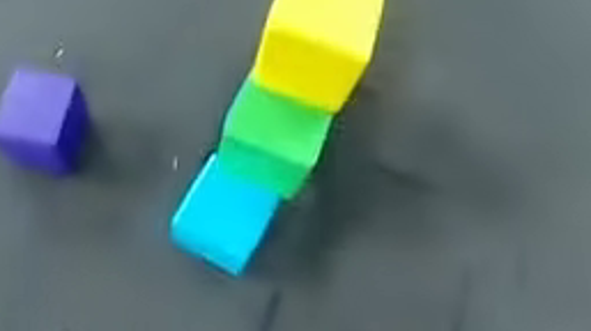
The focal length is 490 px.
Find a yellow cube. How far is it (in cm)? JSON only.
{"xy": [318, 40], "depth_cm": 12.8}
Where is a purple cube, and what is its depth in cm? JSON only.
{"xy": [42, 120], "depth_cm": 16.6}
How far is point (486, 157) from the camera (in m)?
0.23
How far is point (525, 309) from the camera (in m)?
0.21
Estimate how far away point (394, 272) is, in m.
0.20
